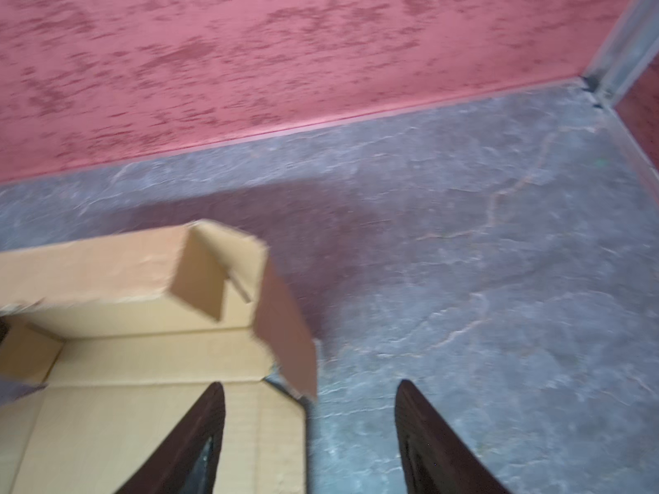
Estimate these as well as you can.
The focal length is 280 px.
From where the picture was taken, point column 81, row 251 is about 0.176m away.
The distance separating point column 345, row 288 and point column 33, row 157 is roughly 0.630m.
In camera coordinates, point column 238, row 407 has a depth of 0.267m.
